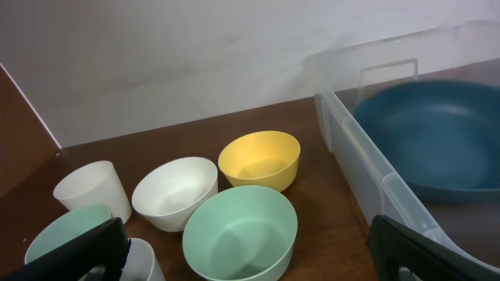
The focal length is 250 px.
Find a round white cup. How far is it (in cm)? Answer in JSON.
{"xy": [177, 186], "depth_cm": 39.3}
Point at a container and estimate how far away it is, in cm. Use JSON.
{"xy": [451, 53], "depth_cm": 40.4}
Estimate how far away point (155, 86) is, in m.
0.604
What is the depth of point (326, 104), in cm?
29.9
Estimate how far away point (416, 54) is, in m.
0.406
